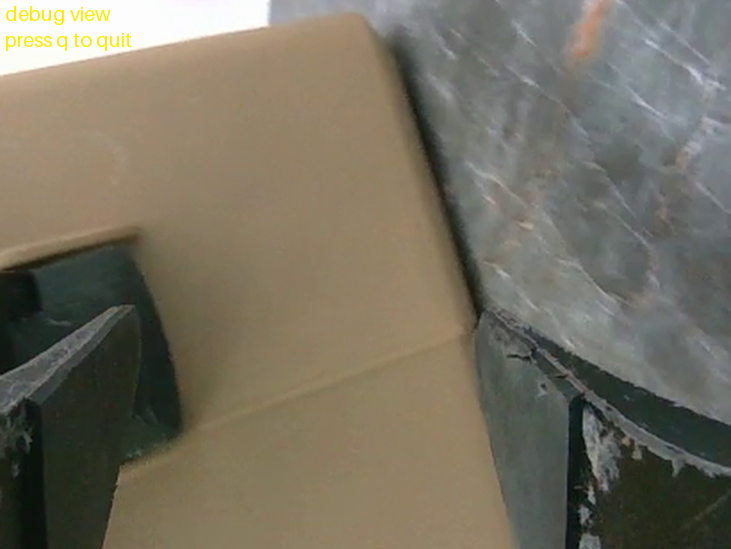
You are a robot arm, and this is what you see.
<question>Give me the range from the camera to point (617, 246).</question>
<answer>152 millimeters</answer>
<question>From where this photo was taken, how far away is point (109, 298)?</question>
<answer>158 millimeters</answer>
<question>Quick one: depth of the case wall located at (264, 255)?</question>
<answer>194 millimeters</answer>
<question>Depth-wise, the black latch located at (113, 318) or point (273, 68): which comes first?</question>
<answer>The black latch located at (113, 318)</answer>
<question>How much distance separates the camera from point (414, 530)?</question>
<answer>210 millimeters</answer>
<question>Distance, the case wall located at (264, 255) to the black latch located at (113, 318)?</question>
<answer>65 millimeters</answer>
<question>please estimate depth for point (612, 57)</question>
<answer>134 millimeters</answer>
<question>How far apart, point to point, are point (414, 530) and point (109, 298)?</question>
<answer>113 millimeters</answer>
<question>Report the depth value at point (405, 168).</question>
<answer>212 millimeters</answer>
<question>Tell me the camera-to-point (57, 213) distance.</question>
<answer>176 millimeters</answer>
